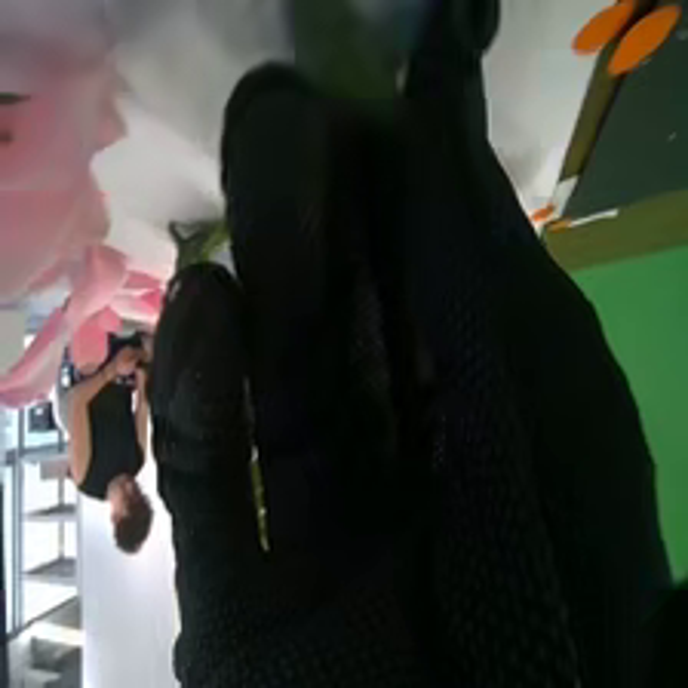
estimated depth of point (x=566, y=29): 0.092 m
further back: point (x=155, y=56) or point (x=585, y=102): Point (x=585, y=102)
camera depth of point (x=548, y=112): 0.120 m
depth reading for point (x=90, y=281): 0.163 m
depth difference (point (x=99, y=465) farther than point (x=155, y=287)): 2.273 m
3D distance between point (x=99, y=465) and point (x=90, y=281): 2.898 m
